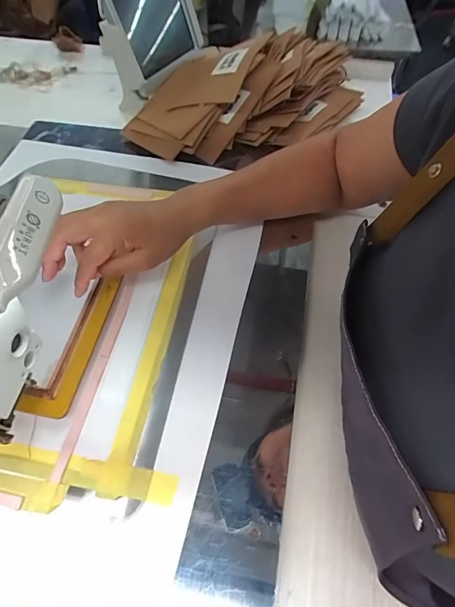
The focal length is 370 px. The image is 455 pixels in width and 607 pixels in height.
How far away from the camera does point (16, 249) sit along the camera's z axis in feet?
0.700

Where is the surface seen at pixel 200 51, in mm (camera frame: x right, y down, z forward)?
(-46, -430, 624)

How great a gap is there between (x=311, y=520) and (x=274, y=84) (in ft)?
1.775

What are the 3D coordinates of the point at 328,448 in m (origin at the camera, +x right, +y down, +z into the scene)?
(0.094, 0.134, 0.339)

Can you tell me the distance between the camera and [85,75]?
698 mm

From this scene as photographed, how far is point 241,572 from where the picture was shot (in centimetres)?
29.5

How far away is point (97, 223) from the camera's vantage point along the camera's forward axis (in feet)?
1.126

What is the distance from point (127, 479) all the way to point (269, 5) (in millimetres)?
2036

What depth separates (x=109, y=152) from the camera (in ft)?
1.754

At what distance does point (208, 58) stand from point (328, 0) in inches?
45.48

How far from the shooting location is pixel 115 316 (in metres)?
0.394

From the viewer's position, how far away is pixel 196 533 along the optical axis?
303 mm

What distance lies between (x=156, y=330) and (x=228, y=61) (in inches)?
16.77

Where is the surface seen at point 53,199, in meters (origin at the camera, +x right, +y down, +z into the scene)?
(-0.118, -0.071, 0.249)

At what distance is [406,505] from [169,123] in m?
0.516

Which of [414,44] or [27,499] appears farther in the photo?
[414,44]

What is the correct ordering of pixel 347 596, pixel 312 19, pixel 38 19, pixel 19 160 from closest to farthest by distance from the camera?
pixel 347 596
pixel 19 160
pixel 312 19
pixel 38 19

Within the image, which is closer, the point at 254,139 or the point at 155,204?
the point at 155,204

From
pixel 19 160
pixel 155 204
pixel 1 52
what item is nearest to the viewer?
pixel 155 204

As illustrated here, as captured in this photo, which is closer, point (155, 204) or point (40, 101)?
point (155, 204)

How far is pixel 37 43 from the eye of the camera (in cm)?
75.5

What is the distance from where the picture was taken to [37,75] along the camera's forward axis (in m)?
0.682

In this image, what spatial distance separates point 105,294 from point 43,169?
0.850 ft
